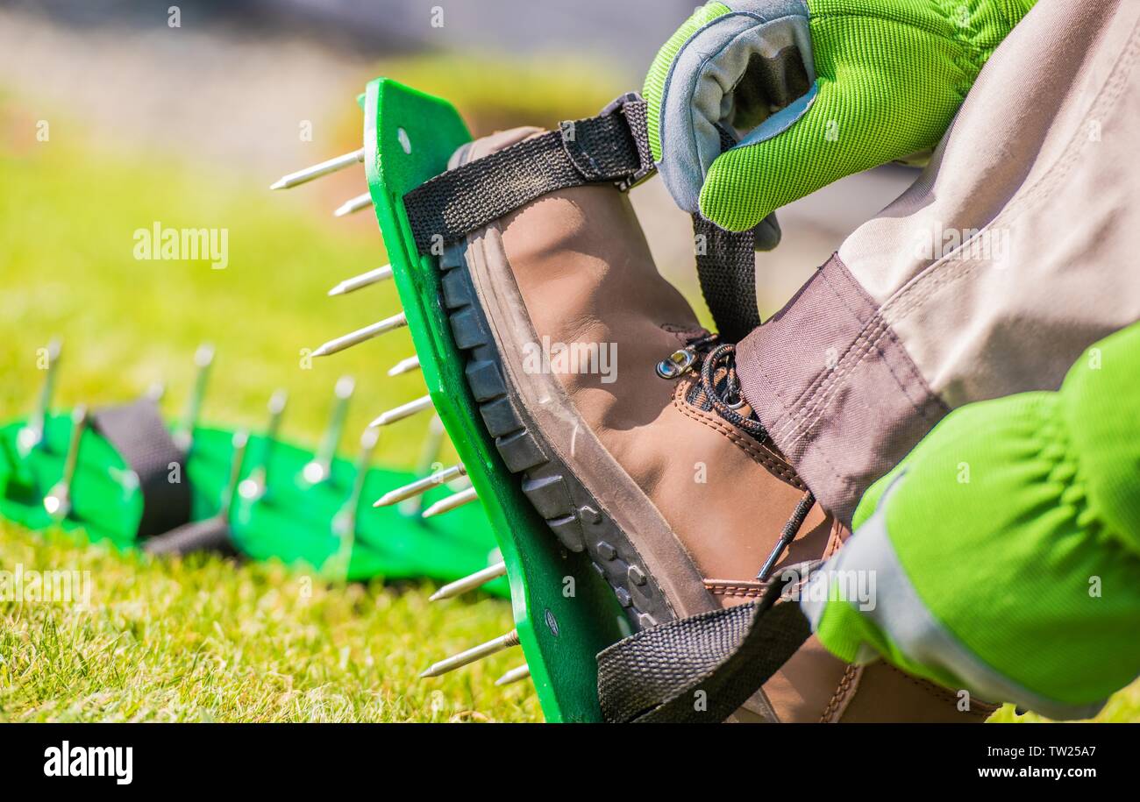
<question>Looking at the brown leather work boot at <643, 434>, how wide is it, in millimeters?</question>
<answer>88 millimeters</answer>
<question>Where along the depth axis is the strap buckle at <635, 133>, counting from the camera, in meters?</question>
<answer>0.645 meters</answer>
